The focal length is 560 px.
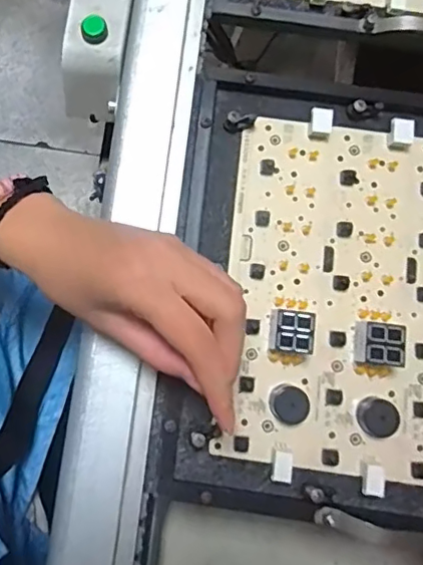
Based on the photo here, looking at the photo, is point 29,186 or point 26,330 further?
point 26,330

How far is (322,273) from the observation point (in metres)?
0.37

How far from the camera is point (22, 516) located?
1.484 feet

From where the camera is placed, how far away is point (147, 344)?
293mm

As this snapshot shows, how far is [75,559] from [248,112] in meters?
0.29

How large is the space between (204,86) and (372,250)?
0.502 feet

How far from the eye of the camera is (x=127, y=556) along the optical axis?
345 mm

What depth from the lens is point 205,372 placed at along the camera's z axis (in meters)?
0.28

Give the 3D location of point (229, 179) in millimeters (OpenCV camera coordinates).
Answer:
(11, -70, 370)

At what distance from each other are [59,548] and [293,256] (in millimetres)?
220

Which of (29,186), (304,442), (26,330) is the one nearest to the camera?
(29,186)

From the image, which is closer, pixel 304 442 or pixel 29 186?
pixel 29 186

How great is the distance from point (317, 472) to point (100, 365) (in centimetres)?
14.4

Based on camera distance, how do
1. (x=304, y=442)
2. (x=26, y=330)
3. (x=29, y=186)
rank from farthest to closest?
(x=26, y=330)
(x=304, y=442)
(x=29, y=186)

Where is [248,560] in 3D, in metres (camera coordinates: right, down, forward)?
(0.023, 0.205, 0.464)

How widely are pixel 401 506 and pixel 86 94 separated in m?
0.33

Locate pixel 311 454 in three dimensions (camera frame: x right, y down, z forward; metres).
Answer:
(0.057, 0.099, 0.364)

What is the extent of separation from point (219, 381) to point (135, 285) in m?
0.06

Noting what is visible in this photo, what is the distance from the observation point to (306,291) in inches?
14.63

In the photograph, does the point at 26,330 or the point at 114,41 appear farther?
the point at 26,330

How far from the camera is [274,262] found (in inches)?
14.58

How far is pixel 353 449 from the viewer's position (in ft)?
1.21

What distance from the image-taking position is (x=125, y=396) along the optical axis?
34.5 centimetres
